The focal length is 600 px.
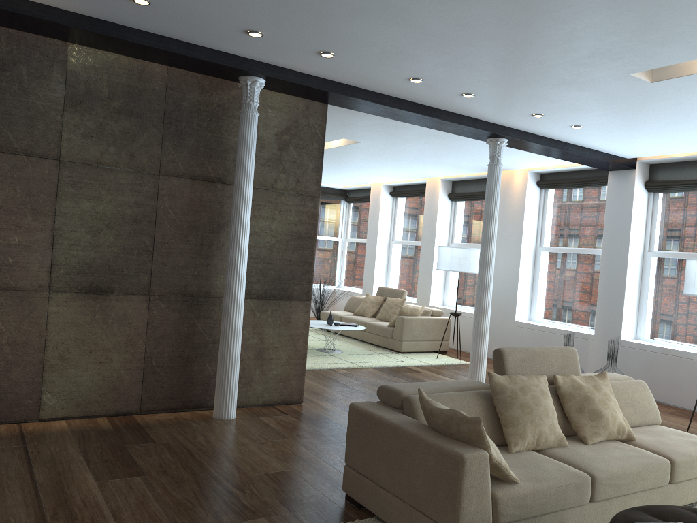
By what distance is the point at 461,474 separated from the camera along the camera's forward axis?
2814 mm

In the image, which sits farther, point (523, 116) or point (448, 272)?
point (448, 272)

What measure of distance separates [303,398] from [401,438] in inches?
119

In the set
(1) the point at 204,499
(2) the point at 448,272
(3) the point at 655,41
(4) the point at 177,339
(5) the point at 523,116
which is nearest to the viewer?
(1) the point at 204,499

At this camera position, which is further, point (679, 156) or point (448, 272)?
point (448, 272)

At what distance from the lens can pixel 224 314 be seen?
16.8ft

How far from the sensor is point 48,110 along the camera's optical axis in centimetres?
454

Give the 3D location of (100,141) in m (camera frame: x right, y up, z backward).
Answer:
(-1.95, 0.94, -4.74)

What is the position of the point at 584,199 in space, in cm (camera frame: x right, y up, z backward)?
(346, 90, -887)

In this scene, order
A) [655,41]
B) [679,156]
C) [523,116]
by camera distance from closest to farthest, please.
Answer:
[655,41]
[523,116]
[679,156]

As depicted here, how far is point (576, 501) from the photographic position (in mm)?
3262

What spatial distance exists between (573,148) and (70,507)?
247 inches

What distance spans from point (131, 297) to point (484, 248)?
3.75 m

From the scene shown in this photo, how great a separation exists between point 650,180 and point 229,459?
21.5ft

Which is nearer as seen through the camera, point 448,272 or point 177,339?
point 177,339

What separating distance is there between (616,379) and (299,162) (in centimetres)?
330

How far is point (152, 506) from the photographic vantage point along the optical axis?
10.9ft

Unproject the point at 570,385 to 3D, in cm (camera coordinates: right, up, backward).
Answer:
(150, -84, -409)

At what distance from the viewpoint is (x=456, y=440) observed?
9.97 ft

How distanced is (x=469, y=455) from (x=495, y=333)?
7059 millimetres

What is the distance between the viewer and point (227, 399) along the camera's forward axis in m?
5.09

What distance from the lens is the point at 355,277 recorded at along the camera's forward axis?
45.3 feet

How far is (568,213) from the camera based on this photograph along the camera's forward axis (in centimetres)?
909
